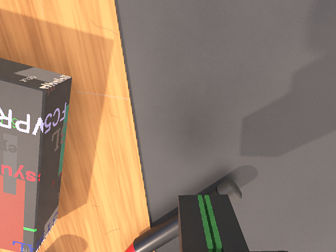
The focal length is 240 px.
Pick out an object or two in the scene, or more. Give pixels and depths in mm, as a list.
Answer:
- marker [171,223]: 144 mm

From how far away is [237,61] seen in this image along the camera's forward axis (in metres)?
0.118

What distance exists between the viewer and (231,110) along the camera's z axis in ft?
0.419

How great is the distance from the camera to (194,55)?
0.118 m

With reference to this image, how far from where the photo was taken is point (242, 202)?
5.91 inches

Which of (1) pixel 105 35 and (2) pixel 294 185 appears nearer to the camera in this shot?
(1) pixel 105 35

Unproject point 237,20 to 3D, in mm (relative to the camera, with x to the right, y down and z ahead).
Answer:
(32, -48, 111)

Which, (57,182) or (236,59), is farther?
(57,182)

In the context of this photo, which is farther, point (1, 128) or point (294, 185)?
point (294, 185)

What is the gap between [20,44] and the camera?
0.388ft

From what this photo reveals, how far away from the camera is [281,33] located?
0.113 metres

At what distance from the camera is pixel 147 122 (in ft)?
0.435

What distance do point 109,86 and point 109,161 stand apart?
0.145 feet

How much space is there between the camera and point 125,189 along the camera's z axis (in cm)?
14.8

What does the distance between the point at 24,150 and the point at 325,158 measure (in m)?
0.155

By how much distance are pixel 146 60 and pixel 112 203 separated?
91 millimetres

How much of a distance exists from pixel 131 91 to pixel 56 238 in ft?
0.387

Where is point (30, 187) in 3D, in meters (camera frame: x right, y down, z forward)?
(-0.066, 0.029, 0.116)
